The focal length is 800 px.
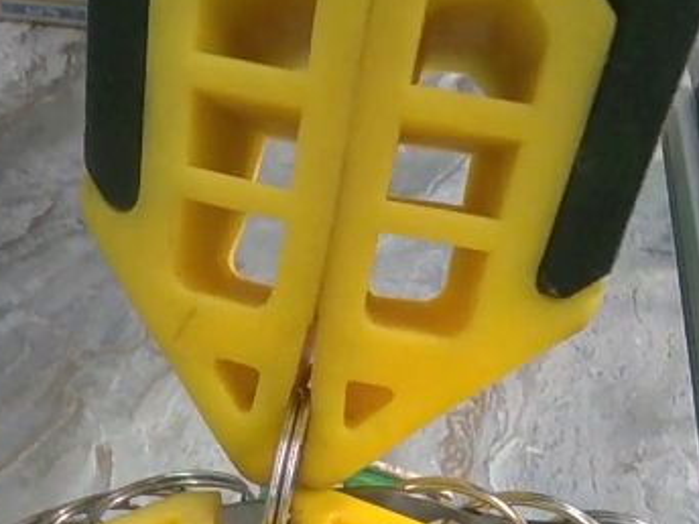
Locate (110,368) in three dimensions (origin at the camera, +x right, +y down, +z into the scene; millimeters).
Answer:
(-87, 39, 281)

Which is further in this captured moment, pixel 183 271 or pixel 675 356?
pixel 675 356

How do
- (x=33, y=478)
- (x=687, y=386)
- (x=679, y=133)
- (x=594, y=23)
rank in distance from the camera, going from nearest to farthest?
(x=594, y=23) → (x=33, y=478) → (x=687, y=386) → (x=679, y=133)

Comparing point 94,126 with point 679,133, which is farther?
point 679,133

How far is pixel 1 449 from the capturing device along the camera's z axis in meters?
0.25

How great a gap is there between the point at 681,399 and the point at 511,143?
11.03 inches

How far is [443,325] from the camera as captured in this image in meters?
0.08

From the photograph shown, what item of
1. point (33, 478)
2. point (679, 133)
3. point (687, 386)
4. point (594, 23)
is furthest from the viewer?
point (679, 133)

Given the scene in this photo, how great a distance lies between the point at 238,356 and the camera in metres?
0.08

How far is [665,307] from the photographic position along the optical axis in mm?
356

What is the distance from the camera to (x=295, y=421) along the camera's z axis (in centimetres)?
8.5

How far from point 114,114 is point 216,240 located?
1.9 cm

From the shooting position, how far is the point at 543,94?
0.07m

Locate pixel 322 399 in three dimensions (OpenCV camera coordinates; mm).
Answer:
(-3, 14, 84)

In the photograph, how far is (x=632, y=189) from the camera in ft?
0.24

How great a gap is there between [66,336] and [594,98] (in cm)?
25.5

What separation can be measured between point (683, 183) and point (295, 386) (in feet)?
1.25

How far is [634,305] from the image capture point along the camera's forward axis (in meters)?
0.35

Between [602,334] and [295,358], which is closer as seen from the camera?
[295,358]

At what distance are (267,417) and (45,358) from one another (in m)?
0.22

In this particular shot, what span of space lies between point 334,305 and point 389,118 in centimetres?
1.9

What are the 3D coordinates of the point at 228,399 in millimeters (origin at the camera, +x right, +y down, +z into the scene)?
(-13, 15, 85)

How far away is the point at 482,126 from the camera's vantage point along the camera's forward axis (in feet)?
0.23
